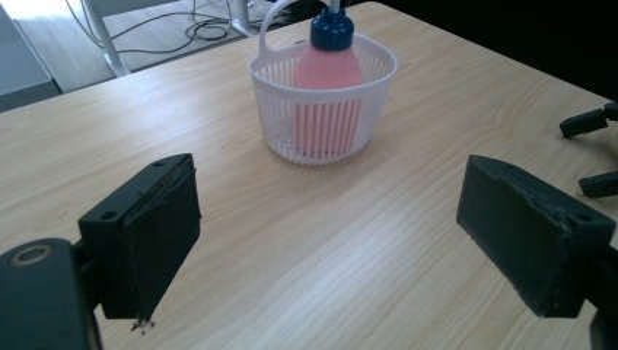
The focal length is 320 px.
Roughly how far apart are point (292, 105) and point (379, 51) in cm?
12.3

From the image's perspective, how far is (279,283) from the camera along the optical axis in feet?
0.821

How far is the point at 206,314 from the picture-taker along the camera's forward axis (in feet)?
0.762

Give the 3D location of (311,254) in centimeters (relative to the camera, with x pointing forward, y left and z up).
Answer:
(26.8, -0.2, -6.7)

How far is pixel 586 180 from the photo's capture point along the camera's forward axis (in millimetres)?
312

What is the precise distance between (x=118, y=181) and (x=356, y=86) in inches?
9.74

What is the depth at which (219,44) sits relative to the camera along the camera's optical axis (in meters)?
1.865

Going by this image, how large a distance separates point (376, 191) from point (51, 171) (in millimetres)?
329

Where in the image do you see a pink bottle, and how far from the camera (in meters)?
(328,69), 0.273 meters

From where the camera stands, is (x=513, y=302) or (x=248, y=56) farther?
(x=248, y=56)

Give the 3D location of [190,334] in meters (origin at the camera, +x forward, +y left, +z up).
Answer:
(0.223, 0.084, -0.113)

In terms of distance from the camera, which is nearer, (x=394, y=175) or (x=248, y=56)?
(x=394, y=175)

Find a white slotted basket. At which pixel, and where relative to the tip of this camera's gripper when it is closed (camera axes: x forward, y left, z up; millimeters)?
[325, 123], offset (176, -5, 49)

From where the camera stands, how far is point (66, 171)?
1.046 feet

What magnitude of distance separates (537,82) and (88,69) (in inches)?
75.94

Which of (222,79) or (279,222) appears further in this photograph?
(222,79)

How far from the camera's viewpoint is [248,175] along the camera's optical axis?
324 millimetres

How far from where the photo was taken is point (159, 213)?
0.076m

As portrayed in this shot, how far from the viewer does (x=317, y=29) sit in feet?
0.863
